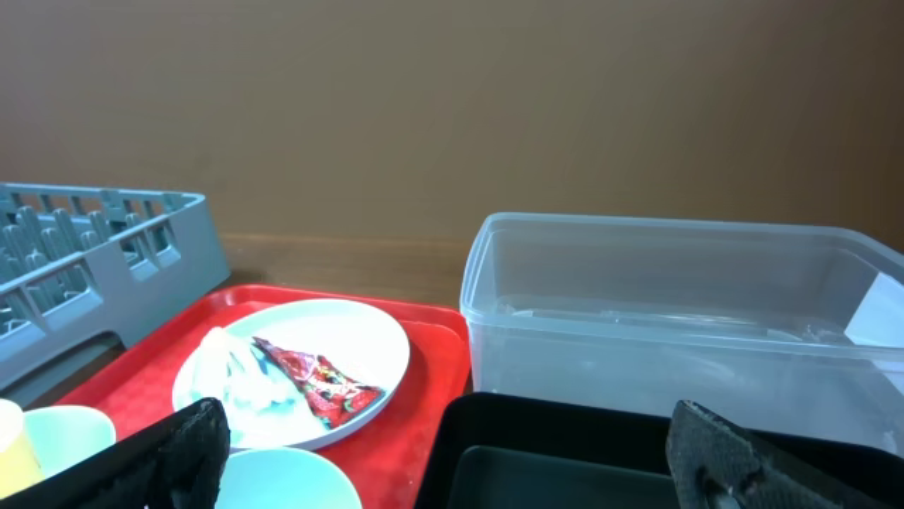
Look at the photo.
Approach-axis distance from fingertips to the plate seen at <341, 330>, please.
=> around 29.4 centimetres
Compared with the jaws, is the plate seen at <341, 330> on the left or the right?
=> left
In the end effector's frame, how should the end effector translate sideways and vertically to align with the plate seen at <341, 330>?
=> left 10.4 centimetres and down 17.6 centimetres
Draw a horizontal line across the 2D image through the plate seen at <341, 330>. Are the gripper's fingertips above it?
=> no
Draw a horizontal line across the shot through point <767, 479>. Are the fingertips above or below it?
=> above
